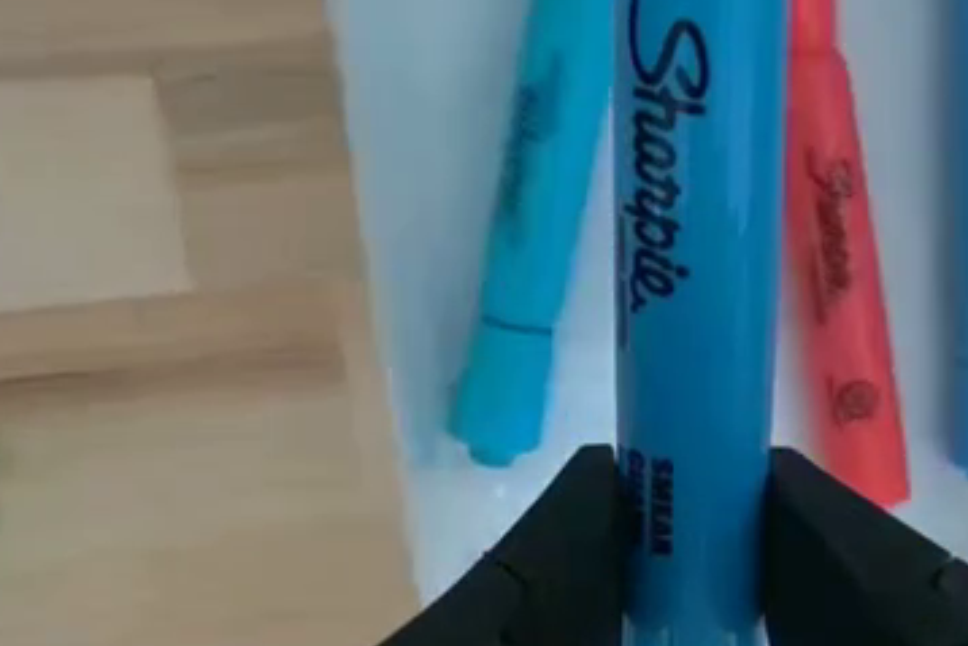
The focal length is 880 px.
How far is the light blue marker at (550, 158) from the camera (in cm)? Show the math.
True size: about 1.6 cm
Edge pixels: (506, 150), (593, 166)
Size in the image = sqrt((593 - 506)^2 + (166 - 150)^2) = 88 px
Distance = focal length * true size / size in the image = 880 * 1.6 / 88 = 16.0 cm
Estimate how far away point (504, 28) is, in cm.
16.5
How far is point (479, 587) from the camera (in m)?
0.069
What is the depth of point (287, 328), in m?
0.176
